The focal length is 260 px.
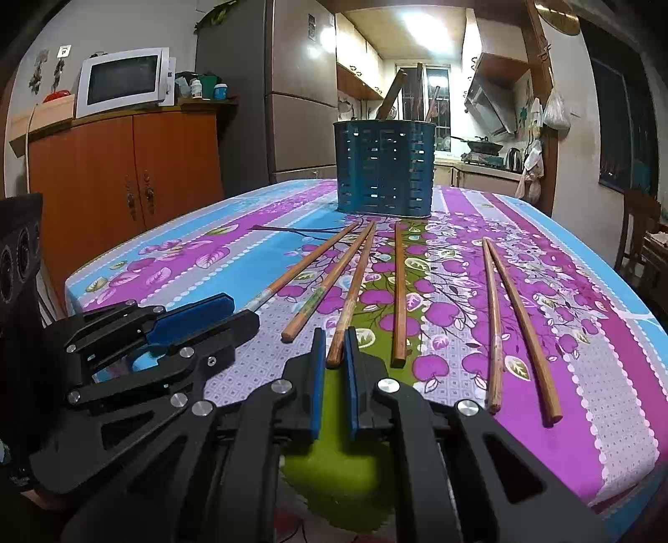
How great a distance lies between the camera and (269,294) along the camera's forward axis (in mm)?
176

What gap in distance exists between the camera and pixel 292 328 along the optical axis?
13.9 cm

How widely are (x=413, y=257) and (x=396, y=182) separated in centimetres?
15.3

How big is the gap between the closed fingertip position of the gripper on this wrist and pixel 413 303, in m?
0.065

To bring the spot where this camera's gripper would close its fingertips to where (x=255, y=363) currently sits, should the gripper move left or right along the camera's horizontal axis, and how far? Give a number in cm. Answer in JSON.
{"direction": "left", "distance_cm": 4.2}

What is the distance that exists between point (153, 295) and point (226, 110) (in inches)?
44.84

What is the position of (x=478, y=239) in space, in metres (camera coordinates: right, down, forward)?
(0.172, -0.044, 0.271)

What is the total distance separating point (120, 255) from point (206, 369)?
0.334 m

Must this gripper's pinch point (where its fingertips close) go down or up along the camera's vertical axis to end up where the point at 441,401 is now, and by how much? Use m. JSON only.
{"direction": "down", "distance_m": 0.018}

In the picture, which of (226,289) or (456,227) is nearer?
(226,289)

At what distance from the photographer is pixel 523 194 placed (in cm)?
121.4

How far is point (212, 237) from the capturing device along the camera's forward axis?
0.311 m

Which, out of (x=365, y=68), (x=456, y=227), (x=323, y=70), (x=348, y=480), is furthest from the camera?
(x=365, y=68)

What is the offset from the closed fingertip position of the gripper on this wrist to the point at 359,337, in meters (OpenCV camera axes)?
(0.012, -0.003, 0.009)

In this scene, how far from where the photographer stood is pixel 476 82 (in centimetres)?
151.5

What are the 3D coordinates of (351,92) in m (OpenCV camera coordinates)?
(0.196, -2.259, 2.552)

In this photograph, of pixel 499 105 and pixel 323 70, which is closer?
pixel 323 70

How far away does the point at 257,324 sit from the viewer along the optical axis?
0.138m

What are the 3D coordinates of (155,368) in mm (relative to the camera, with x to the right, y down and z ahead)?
(-74, 38, 81)

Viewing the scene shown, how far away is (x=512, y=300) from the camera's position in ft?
0.511

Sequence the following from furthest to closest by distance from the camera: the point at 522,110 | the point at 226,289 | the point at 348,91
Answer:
the point at 348,91
the point at 522,110
the point at 226,289

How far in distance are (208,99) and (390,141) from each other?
0.915 metres

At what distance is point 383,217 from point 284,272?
19.8 cm

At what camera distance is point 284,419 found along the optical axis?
0.222ft

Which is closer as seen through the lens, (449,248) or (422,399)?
(422,399)

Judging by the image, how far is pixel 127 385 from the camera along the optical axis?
2.65 inches

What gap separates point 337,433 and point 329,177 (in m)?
1.368
